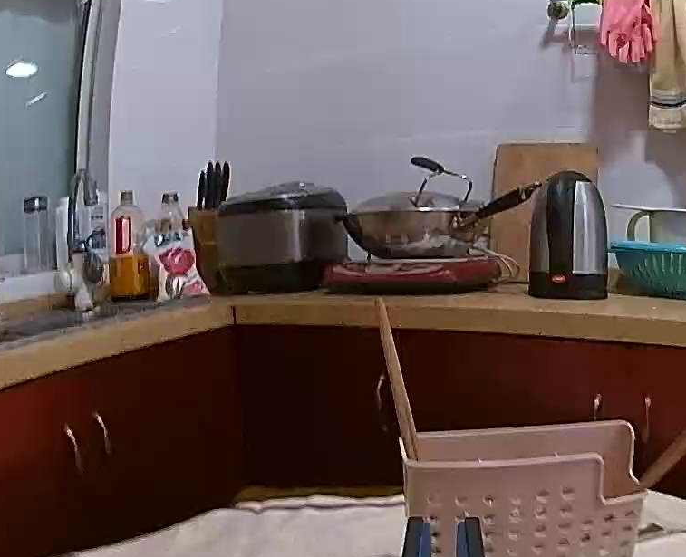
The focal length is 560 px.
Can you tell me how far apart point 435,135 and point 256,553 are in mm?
1222

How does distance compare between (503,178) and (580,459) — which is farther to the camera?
(503,178)

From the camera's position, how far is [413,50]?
4.937 ft

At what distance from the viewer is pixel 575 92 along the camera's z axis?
128.5cm

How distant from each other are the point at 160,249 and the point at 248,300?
34.4 cm

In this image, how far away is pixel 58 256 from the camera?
1349mm

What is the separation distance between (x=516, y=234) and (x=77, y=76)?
1.416 metres

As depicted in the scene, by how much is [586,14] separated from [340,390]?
109.5 centimetres

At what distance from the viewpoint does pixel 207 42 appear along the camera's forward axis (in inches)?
71.44

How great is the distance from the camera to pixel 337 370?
99.1 centimetres

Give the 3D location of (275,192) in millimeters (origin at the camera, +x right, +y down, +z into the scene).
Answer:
(-156, -198, 1260)

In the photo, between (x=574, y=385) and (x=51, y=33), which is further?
(x=51, y=33)

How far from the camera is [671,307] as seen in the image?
840 millimetres

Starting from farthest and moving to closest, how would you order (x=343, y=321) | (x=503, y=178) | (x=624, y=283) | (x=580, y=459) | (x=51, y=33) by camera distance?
(x=51, y=33)
(x=503, y=178)
(x=624, y=283)
(x=343, y=321)
(x=580, y=459)

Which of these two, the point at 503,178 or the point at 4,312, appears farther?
the point at 503,178

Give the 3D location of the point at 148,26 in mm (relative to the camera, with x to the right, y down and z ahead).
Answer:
(-640, -822, 1588)

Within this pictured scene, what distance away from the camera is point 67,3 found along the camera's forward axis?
1521 mm

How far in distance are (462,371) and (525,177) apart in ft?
2.200

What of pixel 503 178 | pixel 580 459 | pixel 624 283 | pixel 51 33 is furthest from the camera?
pixel 51 33

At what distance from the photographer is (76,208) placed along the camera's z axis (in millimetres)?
1327

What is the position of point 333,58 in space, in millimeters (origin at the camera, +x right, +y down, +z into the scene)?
(-53, -682, 1637)

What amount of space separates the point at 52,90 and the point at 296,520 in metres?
1.528

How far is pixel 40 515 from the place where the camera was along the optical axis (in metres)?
0.677
